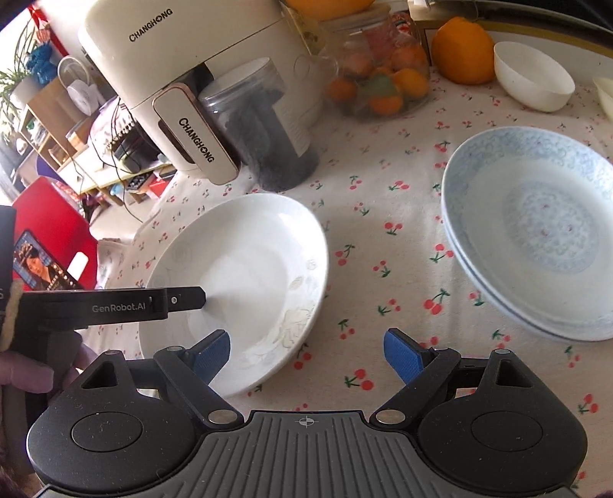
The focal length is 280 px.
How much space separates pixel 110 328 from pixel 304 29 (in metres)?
0.475

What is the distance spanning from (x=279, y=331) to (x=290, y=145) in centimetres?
16.2

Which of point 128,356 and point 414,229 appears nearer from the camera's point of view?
point 414,229

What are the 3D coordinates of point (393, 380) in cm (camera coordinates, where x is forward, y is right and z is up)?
(14.9, 4.9, -6.6)

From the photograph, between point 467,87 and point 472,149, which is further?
point 467,87

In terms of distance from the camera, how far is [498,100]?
243 mm

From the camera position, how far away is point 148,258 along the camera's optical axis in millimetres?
311

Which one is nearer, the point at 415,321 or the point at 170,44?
the point at 415,321

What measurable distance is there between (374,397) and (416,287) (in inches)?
2.92

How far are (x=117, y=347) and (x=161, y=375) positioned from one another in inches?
9.66

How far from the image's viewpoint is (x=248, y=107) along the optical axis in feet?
0.669

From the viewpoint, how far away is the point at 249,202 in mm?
243

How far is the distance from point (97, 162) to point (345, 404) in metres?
1.245

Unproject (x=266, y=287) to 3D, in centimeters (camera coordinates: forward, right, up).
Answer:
(21.5, -3.1, -1.7)

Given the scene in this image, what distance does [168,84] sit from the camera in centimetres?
22.6

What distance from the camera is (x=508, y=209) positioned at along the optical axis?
169 mm

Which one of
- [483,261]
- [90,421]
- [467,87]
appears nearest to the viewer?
[90,421]

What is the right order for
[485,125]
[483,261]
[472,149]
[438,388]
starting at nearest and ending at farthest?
[438,388], [483,261], [472,149], [485,125]

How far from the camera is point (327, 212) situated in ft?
0.778

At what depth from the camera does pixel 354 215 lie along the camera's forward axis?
22.5cm

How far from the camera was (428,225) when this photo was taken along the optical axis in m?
0.195

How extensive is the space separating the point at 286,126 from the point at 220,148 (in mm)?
65

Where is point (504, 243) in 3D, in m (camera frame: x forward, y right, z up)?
(0.159, 0.132, 0.014)
